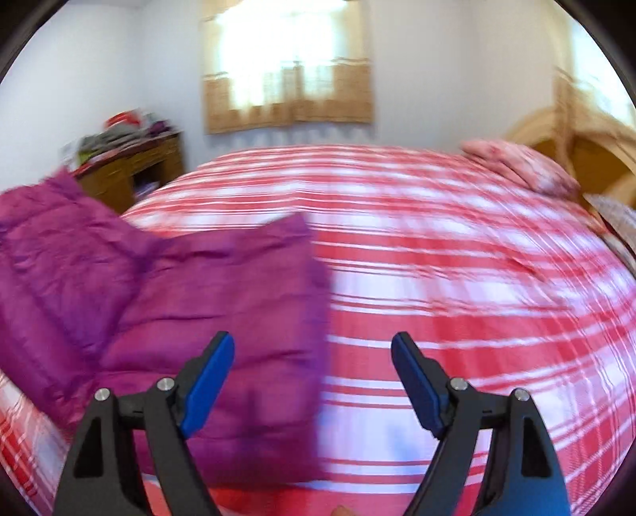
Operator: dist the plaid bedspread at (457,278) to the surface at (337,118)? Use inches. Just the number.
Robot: 76.5
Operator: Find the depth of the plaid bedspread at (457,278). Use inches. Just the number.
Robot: 10.2
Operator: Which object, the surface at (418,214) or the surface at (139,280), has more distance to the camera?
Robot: surface at (418,214)
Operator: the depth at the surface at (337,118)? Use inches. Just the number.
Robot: 67.9
